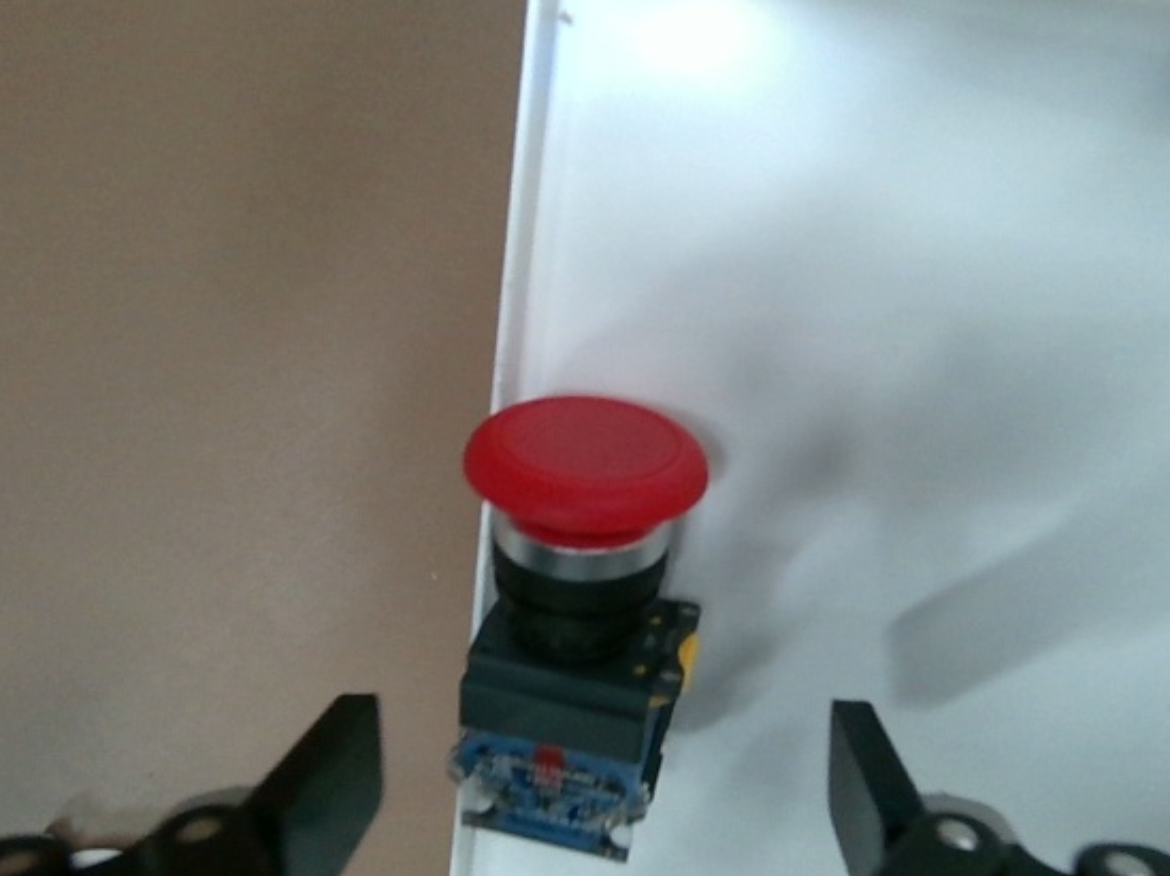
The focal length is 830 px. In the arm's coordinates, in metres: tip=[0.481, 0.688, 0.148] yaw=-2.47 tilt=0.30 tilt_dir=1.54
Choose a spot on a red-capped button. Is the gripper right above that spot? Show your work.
Red-capped button: pixel (580, 617)
Where the gripper would land: (658, 598)
Offset right in the image ≈ -0.015 m
Offset up in the image ≈ 0.005 m (measured parallel to the ground, though from here the point appears below the landing spot)
Image right, in the arm's axes = (cos(yaw), sin(yaw)) = (cos(-2.47), sin(-2.47)) = (-0.783, -0.622)
Image up, in the arm's axes = (-sin(yaw), cos(yaw)) = (0.622, -0.783)
Move = offset right × image right + offset up × image up = -0.015 × (-0.783, -0.622) + 0.005 × (0.622, -0.783) = (0.015, 0.005) m
Target = tip + move = (0.481, 0.688) + (0.015, 0.005) = (0.496, 0.693) m
Distance to move = √(0.015² + 0.005²) = 0.016 m
Lined up (within 0.02 m)? 0.016 < 0.02, so yes
